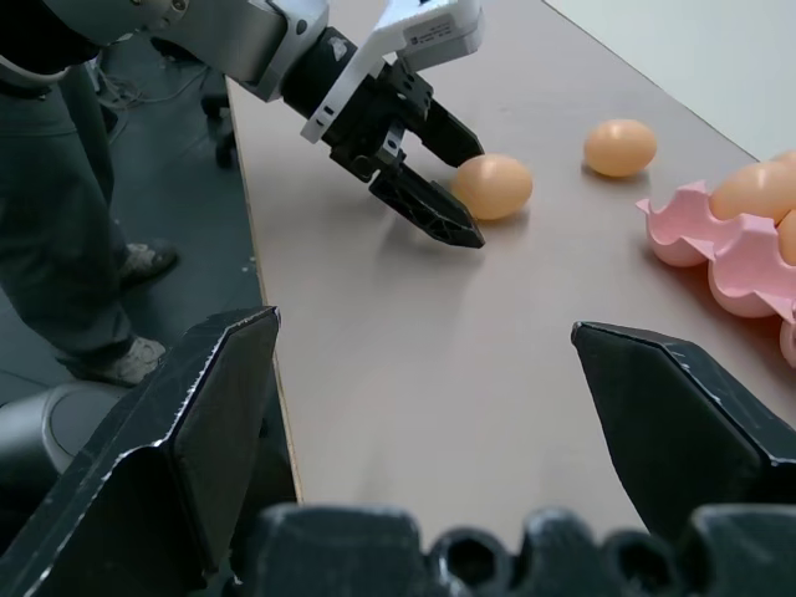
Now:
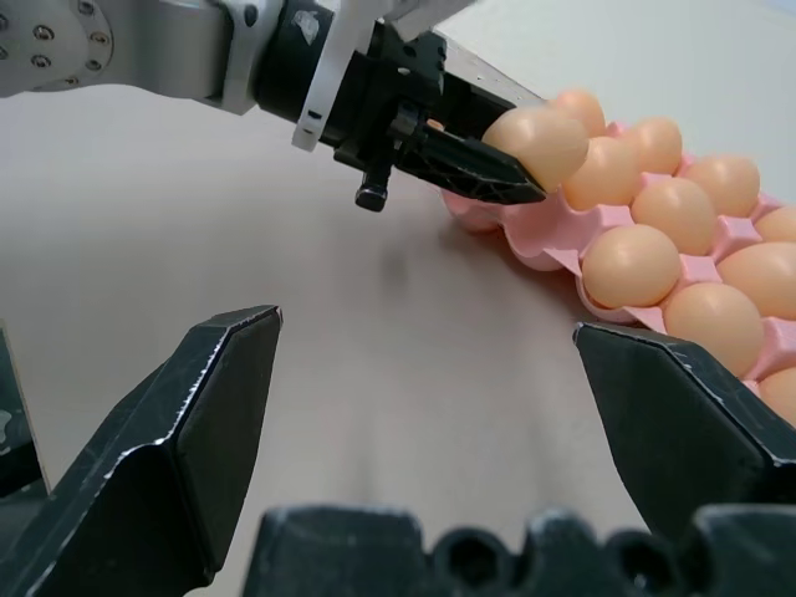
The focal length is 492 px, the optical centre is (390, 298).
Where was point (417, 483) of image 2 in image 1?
[596, 474]
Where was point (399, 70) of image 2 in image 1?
moved
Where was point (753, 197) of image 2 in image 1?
out of view
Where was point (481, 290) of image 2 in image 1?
[675, 321]
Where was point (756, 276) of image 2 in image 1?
out of view
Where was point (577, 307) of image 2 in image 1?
[777, 360]
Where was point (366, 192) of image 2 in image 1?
moved
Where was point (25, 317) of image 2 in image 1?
[278, 257]
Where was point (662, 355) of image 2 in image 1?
on the gripper
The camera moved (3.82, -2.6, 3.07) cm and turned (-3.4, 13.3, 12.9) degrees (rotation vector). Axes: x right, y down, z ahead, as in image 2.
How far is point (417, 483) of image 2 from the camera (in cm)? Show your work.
In image 1: (596, 474)
Lens distortion: small
Corrected for the turn = (596, 474) rotated by (3.4, -13.3, -12.9) degrees = (497, 397)
Parallax in y = 397 - 483 = -86 px
Pixels from centre = 397 - 298 = 99 px
Depth = (focal length × move down - pixels from centre × move ahead) / parallax = (492 × (-2.6) - 99 × 3.07) / (-86) = (-1279.2 - 303.93) / (-86) = -1583.13 / (-86) = 18.4 cm
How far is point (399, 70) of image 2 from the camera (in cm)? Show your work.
In image 1: it moved, so can't triangulate
Estimated depth ≈ 18.8 cm
